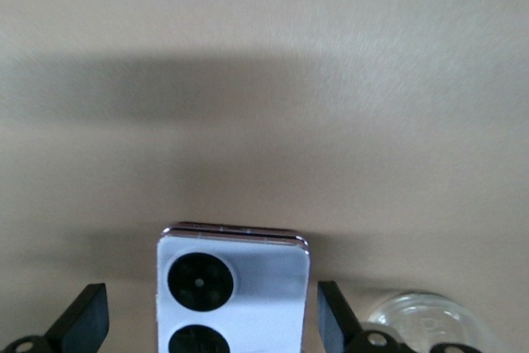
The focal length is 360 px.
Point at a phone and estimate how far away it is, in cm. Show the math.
Position in the image: (232, 282)
Edges: (157, 300), (305, 300)
Span in pixels = 305 - 157 = 148 px
Physical span ≈ 7.5 cm
Distance from the camera = focal length × physical span / span in pixels = 360 × 7.5 / 148 = 18.2 cm
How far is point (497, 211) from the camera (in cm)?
16.6
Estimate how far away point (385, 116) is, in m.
0.162
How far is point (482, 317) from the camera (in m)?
0.179
